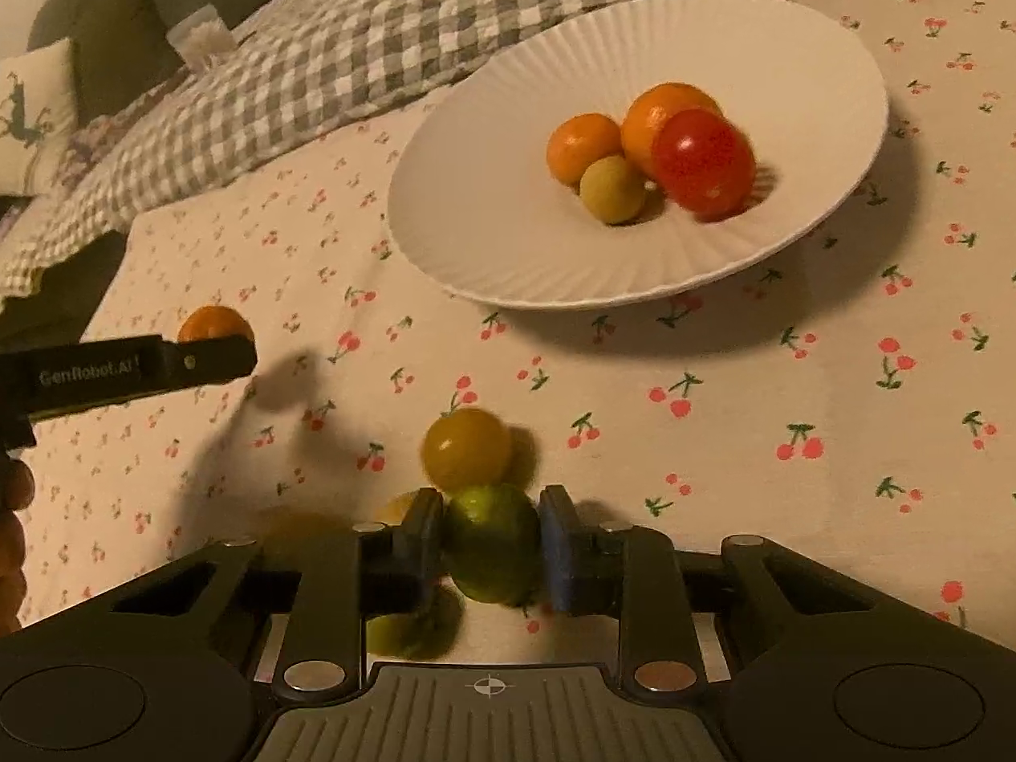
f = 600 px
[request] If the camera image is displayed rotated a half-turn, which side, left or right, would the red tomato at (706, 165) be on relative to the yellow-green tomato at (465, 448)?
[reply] left
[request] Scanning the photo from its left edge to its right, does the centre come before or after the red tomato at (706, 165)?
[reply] before
